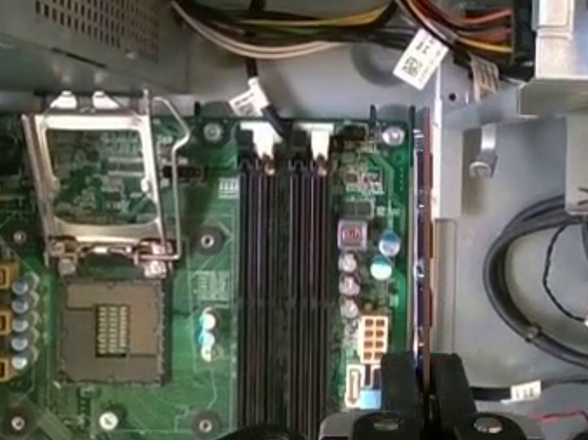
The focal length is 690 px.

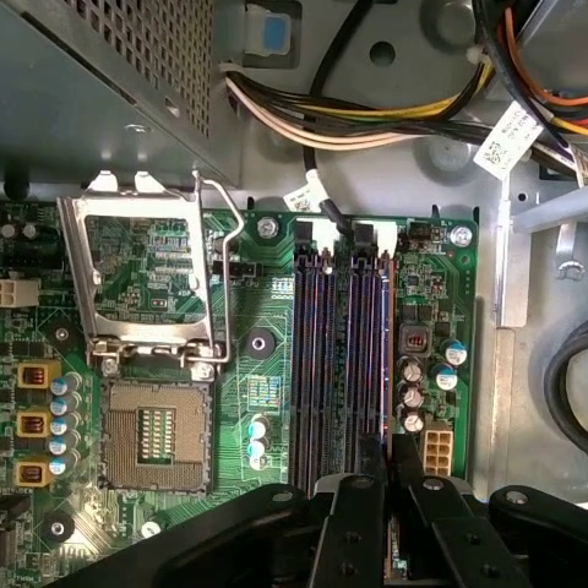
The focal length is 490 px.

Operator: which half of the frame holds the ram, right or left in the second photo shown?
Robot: Right
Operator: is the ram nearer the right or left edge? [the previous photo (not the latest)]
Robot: Right
